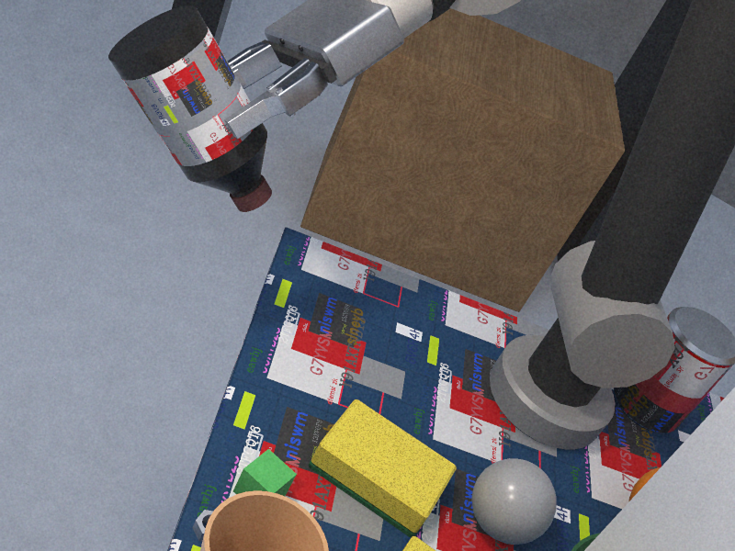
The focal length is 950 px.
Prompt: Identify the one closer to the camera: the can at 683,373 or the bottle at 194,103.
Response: bottle

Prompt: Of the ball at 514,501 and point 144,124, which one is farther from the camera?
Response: point 144,124

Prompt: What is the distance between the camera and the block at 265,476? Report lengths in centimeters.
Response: 68.4

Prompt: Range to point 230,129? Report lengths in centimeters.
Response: 66.4

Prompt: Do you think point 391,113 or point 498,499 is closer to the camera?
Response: point 498,499

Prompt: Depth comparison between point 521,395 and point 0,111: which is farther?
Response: point 0,111

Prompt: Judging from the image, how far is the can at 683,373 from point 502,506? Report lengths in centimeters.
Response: 26.0

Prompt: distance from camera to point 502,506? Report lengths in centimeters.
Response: 71.8

